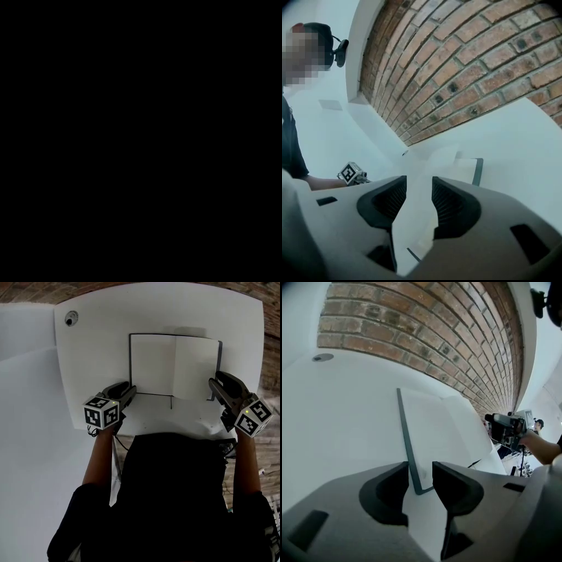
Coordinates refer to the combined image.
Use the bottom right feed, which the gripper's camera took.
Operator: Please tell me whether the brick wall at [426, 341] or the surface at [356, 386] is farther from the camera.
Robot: brick wall at [426, 341]
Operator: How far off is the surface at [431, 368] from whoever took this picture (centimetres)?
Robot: 36.8
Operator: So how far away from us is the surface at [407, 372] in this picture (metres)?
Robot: 0.292
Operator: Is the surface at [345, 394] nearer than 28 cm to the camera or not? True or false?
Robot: True
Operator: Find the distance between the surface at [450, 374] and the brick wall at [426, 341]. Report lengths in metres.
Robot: 0.231
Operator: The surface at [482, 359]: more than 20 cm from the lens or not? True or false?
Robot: True
